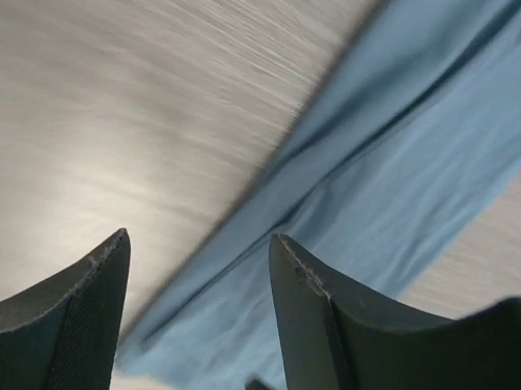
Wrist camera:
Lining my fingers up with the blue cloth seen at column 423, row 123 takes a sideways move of 166 mm right.
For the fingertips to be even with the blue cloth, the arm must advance 151 mm.
